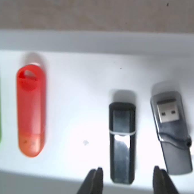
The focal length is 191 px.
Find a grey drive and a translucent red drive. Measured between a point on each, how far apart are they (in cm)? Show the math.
Grey drive: pixel (173, 135), depth ≈ 12.3 cm
Translucent red drive: pixel (31, 109), depth ≈ 13.1 cm
Gap in the image plane ≈ 9.6 cm
Depth gap = 13.1 - 12.3 = 0.8 cm
Distance = √(gap in the image plane² + depth gap²) = √(9.6² + 0.8²) = 9.6 cm
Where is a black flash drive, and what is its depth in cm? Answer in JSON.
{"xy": [122, 141], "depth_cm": 13.0}
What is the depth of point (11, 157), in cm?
15.5
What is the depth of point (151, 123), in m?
0.131
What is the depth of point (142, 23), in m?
0.117
